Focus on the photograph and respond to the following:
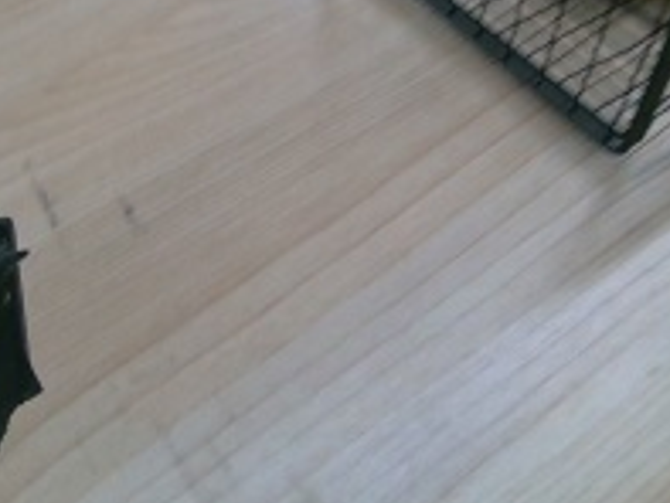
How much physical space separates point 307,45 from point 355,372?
114 millimetres

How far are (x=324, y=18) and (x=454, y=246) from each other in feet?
0.320

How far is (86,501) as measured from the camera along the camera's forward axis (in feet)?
0.591

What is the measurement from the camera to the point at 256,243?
210 mm

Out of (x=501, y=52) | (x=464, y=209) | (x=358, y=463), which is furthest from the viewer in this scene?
(x=501, y=52)

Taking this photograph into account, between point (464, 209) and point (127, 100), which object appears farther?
point (127, 100)

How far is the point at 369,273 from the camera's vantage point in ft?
0.664

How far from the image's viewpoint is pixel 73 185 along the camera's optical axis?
0.226 m

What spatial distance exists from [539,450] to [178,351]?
0.304 feet

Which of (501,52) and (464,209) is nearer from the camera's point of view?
(464,209)

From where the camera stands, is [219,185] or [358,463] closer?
[358,463]

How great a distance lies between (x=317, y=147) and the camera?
22.4cm

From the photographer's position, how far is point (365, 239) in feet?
0.681

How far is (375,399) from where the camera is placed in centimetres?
18.6

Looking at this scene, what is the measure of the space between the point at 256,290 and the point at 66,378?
0.056m

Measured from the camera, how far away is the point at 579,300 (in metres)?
0.193

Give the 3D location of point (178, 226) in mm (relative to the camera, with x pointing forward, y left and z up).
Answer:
(215, 46, 8)

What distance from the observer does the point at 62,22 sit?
262 millimetres

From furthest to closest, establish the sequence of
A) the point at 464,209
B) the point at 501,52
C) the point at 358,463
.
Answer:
the point at 501,52, the point at 464,209, the point at 358,463

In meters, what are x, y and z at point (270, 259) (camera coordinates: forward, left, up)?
(0.207, 0.018, -0.002)

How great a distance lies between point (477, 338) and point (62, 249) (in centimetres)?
12.1

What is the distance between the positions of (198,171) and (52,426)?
8.4cm

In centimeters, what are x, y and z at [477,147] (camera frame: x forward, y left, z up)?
(21.8, -4.1, 3.1)
